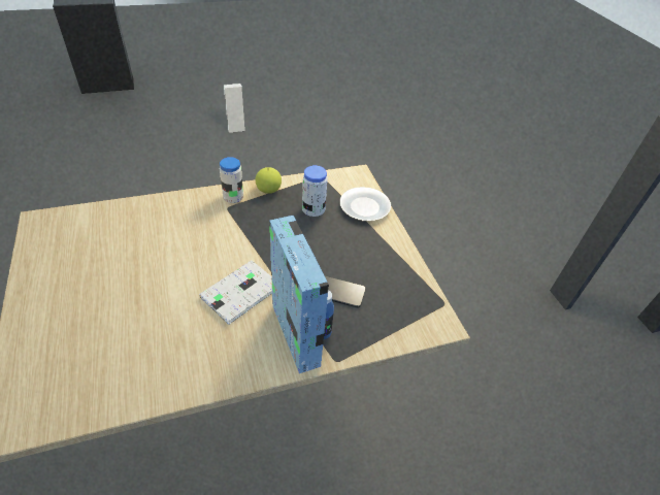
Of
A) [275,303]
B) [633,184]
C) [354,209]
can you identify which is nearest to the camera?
[275,303]

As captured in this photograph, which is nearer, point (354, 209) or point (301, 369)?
point (301, 369)

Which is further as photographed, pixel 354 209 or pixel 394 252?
pixel 354 209

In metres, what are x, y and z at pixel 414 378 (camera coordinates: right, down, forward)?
(0.365, 0.571, 2.070)

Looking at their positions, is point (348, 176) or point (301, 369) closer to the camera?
point (301, 369)

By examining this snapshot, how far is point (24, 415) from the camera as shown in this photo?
0.988 metres

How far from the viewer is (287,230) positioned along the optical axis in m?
0.990

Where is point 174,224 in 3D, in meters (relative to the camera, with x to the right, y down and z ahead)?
(-0.459, -0.069, 1.410)

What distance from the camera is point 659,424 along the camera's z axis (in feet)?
6.547

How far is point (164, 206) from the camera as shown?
4.793 feet

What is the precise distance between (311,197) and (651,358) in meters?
1.875

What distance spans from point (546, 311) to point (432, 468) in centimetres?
103.2

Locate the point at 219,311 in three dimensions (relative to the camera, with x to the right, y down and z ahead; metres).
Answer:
(-0.275, 0.160, 1.184)

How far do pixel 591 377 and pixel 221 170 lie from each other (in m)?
1.843

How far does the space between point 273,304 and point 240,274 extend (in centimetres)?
14.0

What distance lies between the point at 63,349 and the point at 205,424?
0.908 meters

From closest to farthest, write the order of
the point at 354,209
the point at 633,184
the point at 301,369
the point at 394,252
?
the point at 301,369 < the point at 394,252 < the point at 354,209 < the point at 633,184

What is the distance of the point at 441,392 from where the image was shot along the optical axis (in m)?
2.034

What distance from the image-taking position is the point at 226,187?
1439 mm

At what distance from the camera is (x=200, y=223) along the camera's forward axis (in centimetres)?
142.0

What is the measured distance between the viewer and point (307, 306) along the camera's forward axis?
919 mm

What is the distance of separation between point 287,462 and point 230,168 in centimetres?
112.0

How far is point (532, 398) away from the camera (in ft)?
6.696
